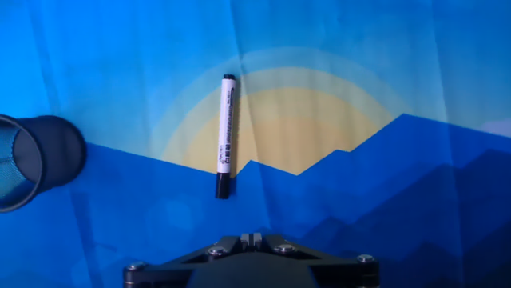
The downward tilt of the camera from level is 85 degrees.
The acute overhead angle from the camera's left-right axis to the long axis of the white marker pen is 86 degrees.
